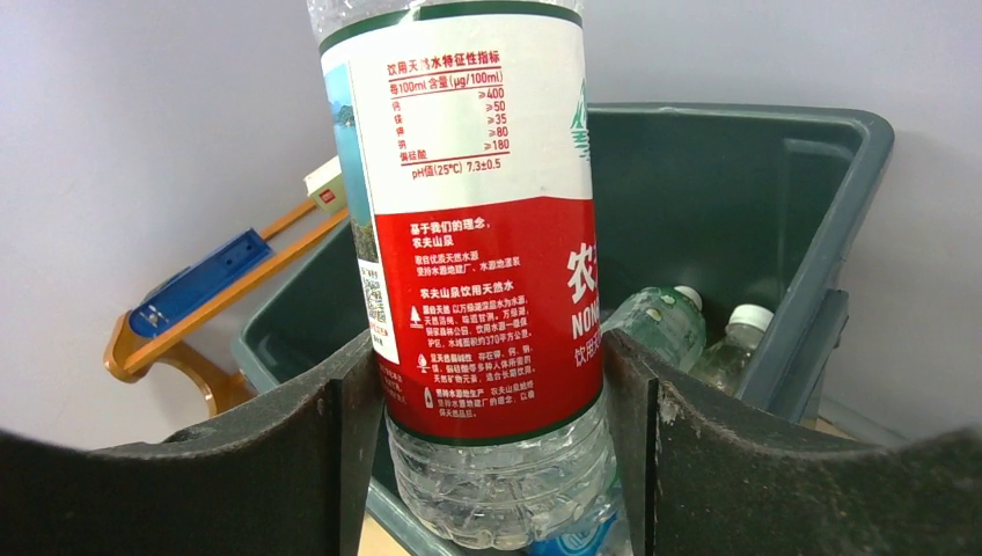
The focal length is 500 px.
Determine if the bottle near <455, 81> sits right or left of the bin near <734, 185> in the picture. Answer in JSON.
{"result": "left"}
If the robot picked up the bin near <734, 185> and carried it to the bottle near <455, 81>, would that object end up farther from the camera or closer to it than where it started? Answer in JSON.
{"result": "closer"}
